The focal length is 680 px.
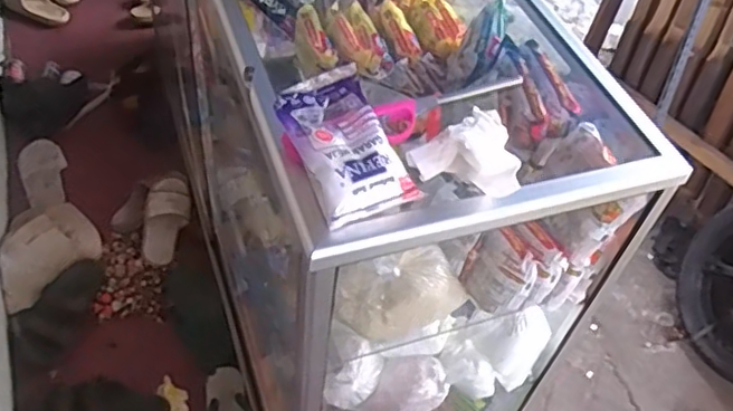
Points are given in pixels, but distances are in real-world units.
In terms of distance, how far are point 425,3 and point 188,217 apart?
879 millimetres

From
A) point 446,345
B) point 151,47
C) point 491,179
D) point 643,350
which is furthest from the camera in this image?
point 151,47

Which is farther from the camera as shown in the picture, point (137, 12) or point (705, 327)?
point (137, 12)

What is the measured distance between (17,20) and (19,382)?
1.144 m

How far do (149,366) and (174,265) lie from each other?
9.99 inches

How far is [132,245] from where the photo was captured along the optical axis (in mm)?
1588

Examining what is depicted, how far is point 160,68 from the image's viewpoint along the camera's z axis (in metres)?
1.850

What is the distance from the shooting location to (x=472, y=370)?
2.841 ft

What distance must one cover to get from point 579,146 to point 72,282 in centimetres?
121.2

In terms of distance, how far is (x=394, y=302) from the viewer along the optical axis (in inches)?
25.91

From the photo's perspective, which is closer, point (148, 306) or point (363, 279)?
point (363, 279)

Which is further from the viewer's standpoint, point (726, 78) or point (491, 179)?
point (726, 78)

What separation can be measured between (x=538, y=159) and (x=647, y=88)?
1410mm

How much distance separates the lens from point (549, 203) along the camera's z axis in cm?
60.2

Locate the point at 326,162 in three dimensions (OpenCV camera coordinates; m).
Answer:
(-0.032, -0.035, 0.548)

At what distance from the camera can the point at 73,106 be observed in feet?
5.891

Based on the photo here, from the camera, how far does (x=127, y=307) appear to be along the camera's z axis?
1.504 metres

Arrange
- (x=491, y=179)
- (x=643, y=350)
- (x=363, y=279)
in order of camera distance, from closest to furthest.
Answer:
1. (x=491, y=179)
2. (x=363, y=279)
3. (x=643, y=350)

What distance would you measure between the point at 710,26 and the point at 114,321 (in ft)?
5.540

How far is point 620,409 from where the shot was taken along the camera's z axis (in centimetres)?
158.7

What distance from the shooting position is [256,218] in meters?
1.449

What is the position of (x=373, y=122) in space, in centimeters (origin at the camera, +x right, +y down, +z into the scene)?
(0.6, -7.1, 57.6)

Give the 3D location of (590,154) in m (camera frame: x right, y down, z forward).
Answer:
(0.240, -0.054, 0.725)
